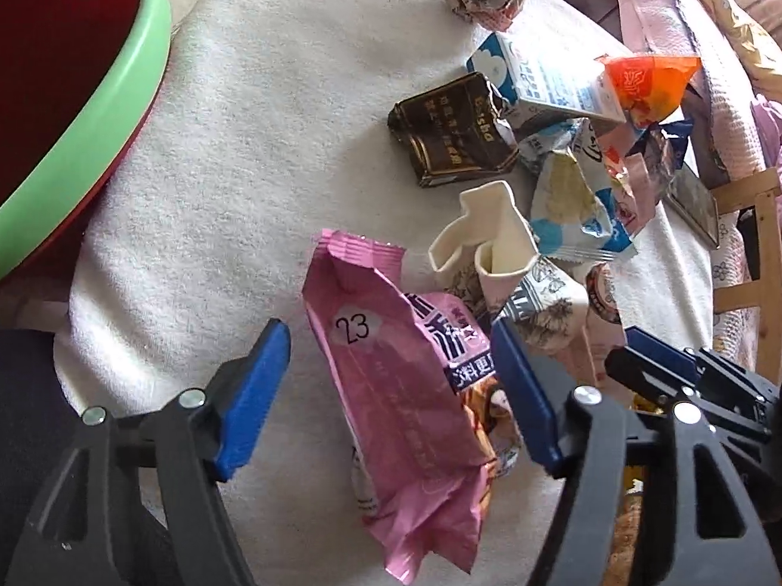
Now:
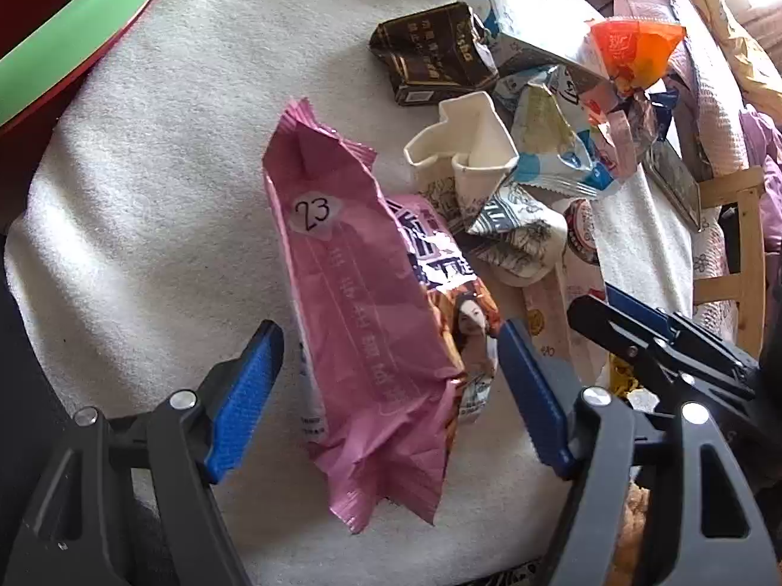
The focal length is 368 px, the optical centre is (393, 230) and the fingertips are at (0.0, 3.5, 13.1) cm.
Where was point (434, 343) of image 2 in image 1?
[469, 440]
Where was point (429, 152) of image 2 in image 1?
[453, 247]
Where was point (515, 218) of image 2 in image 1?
[538, 301]
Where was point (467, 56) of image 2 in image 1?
[488, 137]
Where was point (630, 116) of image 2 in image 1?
[647, 155]
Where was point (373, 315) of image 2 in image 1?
[415, 417]
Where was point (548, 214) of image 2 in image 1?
[570, 289]
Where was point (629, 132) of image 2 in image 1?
[647, 174]
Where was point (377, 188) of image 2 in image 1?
[412, 309]
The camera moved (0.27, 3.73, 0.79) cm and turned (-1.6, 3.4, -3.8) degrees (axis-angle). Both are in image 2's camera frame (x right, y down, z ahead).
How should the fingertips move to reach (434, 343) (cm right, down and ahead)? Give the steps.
Match in image 1: (469, 440)
Lens distortion: too large to triangulate
Depth by eye ≈ 10.6 cm
Right of the camera = (x - centre x) × depth / focal length = (434 - 393) × 10.6 / 368 = 1.2 cm
Down from the camera = (y - centre y) × depth / focal length = (343 - 230) × 10.6 / 368 = 3.3 cm
From the fingertips = (right, down, depth) - fingertips = (1.2, 3.3, 10.6) - (0.0, 3.5, 13.1) = (1.2, -0.2, -2.5) cm
Between the fingers? yes
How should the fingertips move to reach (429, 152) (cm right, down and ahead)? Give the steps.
Match in image 1: (453, 247)
Lens distortion: small
Corrected for the turn = (453, 247) rotated by (1.6, -3.4, 3.8) degrees = (430, 240)
Parallax in y = 240 - 152 = 88 px
Pixels from centre = 240 - 230 = 10 px
Depth = (focal length × move down - pixels from centre × move ahead) / parallax = (368 × 3.73 - 10 × 0.79) / 88 = (1372.64 - 7.9) / 88 = 1364.74 / 88 = 15.5 cm
Right of the camera = (x - centre x) × depth / focal length = (429 - 393) × 15.5 / 368 = 1.5 cm
Down from the camera = (y - centre y) × depth / focal length = (152 - 230) × 15.5 / 368 = -3.3 cm
From the fingertips = (right, down, depth) - fingertips = (1.5, -3.3, 15.5) - (0.0, 3.5, 13.1) = (1.5, -6.8, 2.4) cm
Between the fingers? no
